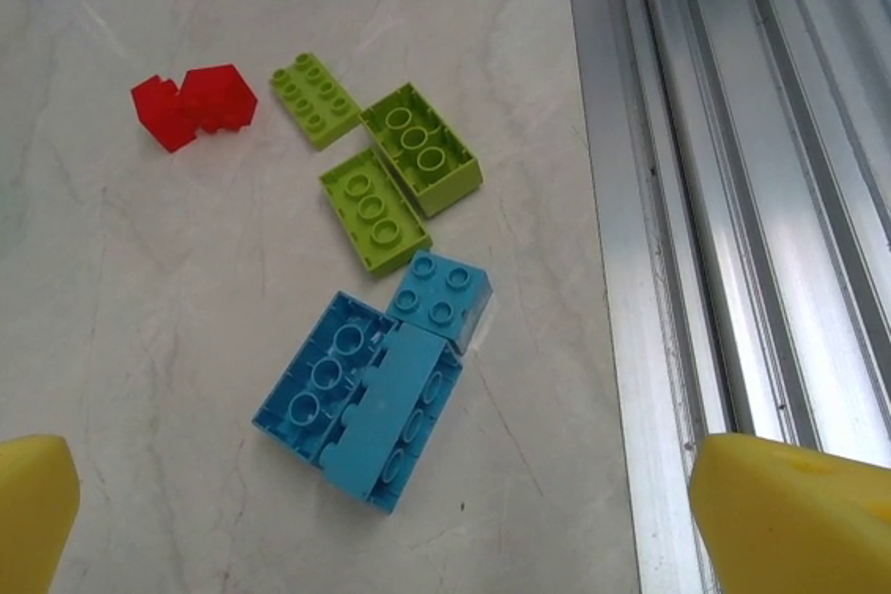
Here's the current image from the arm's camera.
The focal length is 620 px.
> To line the red lego @ column 218, row 100 up horizontally with the smaller blue brick @ column 444, row 293 in the image, which way should it slide, right or left?
right
> With only leftward moves allowed in the camera's view, which of the red lego @ column 218, row 100 or the smaller blue brick @ column 444, row 293 should be moved to close the gap between them?
the smaller blue brick
